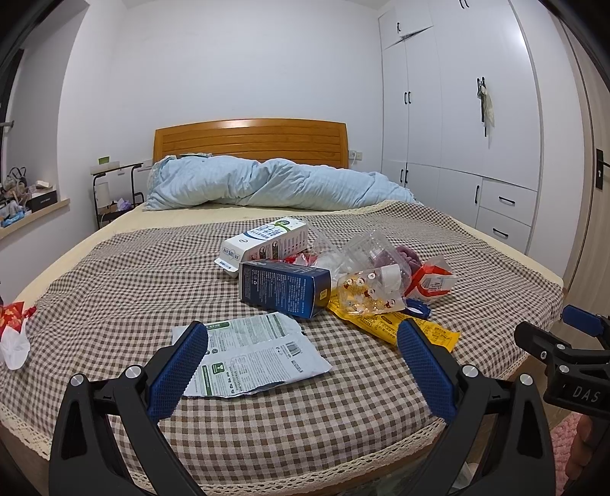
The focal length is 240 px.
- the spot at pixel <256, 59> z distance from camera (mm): 1555
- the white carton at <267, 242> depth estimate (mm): 475
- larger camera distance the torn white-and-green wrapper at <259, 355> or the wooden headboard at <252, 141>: wooden headboard
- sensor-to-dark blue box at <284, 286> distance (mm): 322
